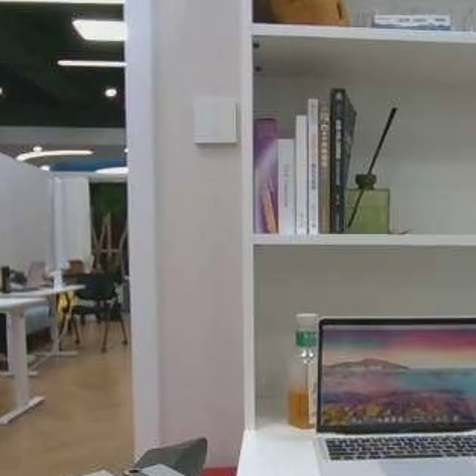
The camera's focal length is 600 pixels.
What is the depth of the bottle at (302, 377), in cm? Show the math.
Actual span ~ 20.4 cm
Edges: (300, 428), (305, 314)
Span in the image = sqrt((305 - 300)**2 + (428 - 314)**2) = 114 px
Distance = focal length * actual span / span in the image = 600 * 20.4 / 114 = 107.4 cm
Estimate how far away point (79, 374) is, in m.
4.967
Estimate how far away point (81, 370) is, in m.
5.171
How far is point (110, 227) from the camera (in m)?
5.911
